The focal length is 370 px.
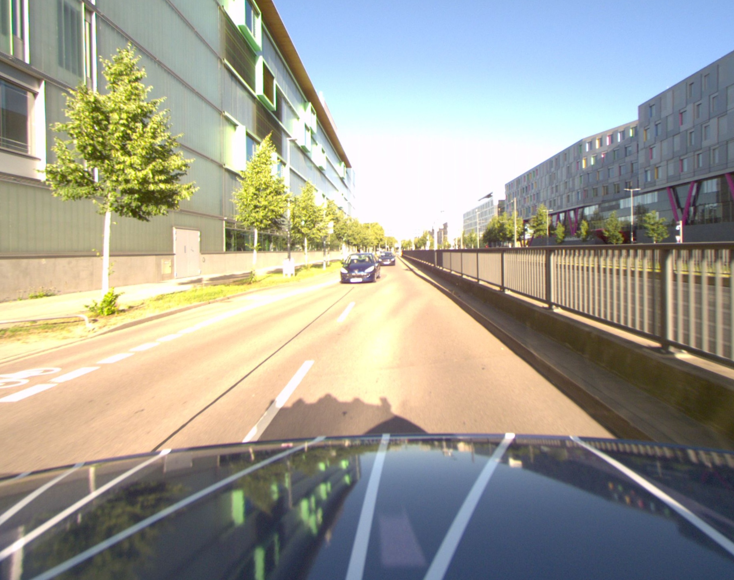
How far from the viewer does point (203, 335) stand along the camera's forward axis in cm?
828

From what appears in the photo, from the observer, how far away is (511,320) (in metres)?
7.04

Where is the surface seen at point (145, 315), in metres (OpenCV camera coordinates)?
(-5.99, 0.64, 10.47)

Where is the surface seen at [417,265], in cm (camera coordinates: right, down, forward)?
(491, -241, 3488)

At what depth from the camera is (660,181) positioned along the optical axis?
191 ft

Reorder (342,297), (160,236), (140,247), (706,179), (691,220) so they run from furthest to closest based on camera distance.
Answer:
(691,220) → (706,179) → (160,236) → (140,247) → (342,297)

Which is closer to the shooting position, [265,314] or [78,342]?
[78,342]

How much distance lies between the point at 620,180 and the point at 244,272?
270ft

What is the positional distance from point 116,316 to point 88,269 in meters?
6.18

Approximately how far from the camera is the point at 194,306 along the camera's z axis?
12130mm

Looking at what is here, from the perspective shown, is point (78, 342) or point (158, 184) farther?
point (158, 184)

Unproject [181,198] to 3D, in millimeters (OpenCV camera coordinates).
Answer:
(-4978, -2501, 10010)

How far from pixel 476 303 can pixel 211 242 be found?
746 inches

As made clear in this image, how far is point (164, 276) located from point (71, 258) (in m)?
5.47

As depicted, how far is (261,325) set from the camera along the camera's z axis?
9136mm

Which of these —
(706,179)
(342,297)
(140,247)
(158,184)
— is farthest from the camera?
(706,179)

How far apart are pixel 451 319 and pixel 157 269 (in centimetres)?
1559

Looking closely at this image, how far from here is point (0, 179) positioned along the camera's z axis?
11.1 metres

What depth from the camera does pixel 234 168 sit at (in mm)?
26341

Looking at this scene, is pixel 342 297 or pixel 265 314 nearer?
pixel 265 314

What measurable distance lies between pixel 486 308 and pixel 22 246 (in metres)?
14.1

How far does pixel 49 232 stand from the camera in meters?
12.8

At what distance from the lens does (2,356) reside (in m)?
6.92
